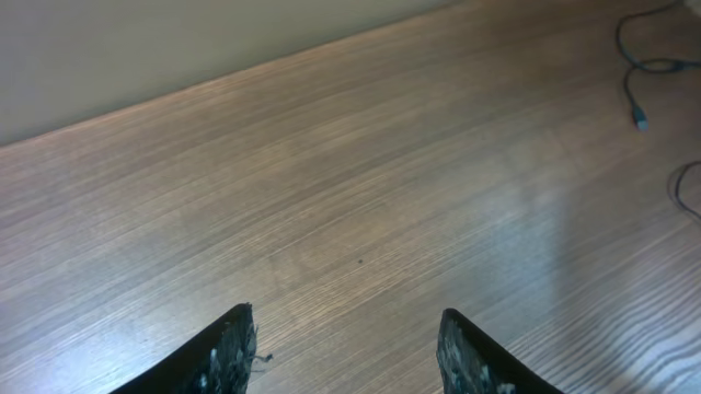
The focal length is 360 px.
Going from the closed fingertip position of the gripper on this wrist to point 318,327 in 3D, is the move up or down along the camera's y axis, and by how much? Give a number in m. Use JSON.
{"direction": "down", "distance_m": 0.120}

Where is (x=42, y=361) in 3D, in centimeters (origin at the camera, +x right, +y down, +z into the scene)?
(-33.0, 17.5, 37.6)

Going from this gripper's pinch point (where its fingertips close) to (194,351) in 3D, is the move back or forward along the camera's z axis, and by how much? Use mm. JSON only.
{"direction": "back", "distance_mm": 30}

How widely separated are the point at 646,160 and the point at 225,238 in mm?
656

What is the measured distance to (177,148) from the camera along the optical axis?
1.583ft

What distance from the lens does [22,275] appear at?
404 mm

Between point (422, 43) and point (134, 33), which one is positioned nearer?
point (134, 33)

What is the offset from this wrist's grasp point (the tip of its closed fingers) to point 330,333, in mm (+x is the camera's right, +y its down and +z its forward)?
(-24, 126, 322)

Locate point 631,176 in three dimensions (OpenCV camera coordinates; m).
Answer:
(0.440, -0.033, 0.550)

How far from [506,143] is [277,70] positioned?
371mm

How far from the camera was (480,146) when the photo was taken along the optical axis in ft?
1.77

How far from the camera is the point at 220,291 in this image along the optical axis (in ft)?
1.38

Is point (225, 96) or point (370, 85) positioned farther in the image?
point (370, 85)

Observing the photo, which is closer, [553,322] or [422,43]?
[553,322]

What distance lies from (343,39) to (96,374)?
1.842 feet

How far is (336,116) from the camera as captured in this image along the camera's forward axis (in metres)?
0.53

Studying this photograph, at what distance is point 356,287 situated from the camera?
441 mm

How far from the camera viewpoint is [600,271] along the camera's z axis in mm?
485

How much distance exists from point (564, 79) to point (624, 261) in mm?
318

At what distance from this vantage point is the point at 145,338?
1.293 ft

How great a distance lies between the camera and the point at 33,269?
0.41m

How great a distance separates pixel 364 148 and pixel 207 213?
23.1cm

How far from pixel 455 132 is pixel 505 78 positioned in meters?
0.15

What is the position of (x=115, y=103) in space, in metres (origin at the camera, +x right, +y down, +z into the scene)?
(-0.332, -0.133, 0.496)

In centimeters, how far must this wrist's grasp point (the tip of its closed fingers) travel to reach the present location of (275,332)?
35.0

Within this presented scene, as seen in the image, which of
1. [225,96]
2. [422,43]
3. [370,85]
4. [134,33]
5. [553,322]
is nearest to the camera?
[134,33]

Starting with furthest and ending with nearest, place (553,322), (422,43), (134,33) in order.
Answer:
(422,43), (553,322), (134,33)
